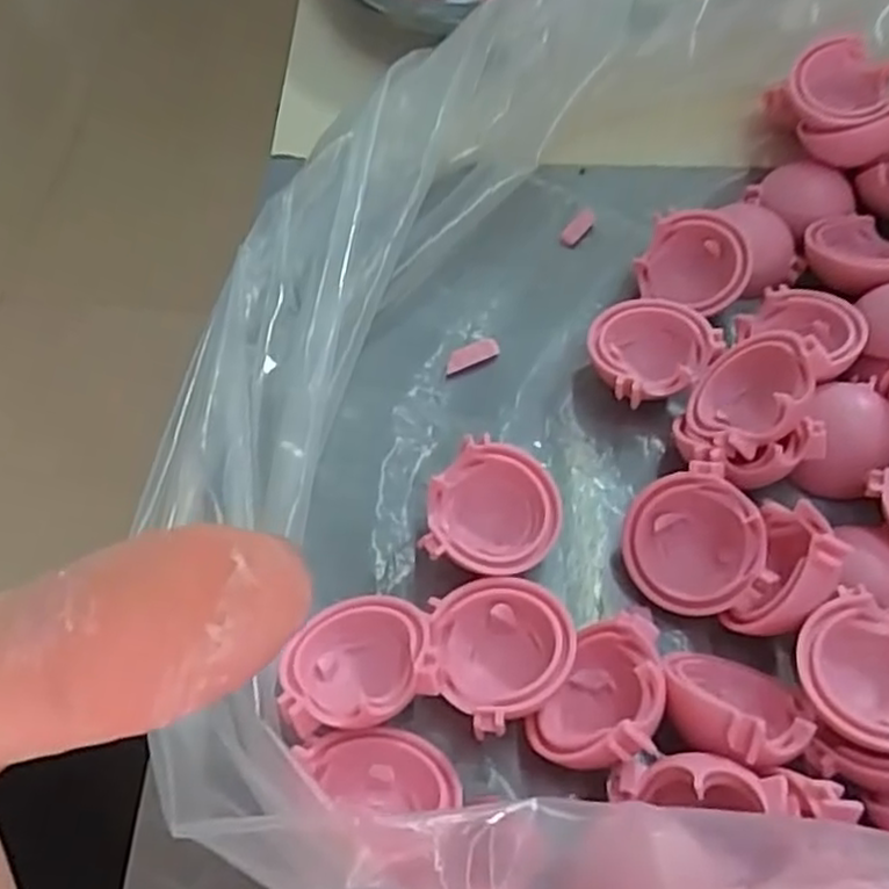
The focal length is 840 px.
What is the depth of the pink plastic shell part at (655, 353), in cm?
21.1
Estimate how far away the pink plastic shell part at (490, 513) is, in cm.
18.7
